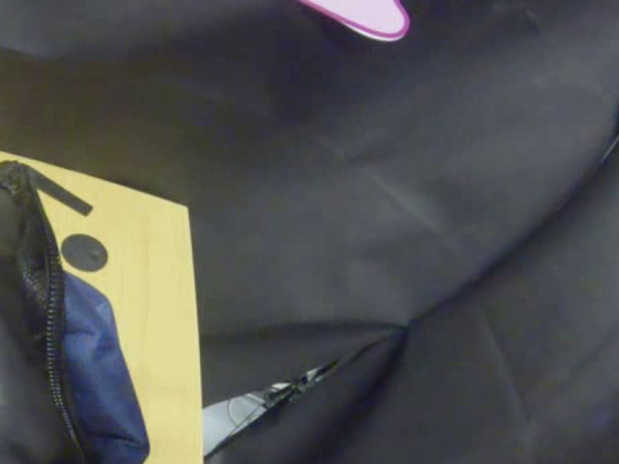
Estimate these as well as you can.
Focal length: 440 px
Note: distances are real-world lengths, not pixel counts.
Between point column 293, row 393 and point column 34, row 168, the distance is 808 mm.
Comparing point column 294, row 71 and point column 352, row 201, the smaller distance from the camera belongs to point column 294, row 71.
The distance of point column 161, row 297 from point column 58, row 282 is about 381 mm.
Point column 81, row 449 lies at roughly 111 mm from the camera.
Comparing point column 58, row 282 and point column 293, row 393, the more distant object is point column 293, row 393.
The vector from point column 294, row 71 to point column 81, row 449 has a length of 453 mm.
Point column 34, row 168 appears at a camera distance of 486 mm.
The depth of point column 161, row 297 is 484 mm.
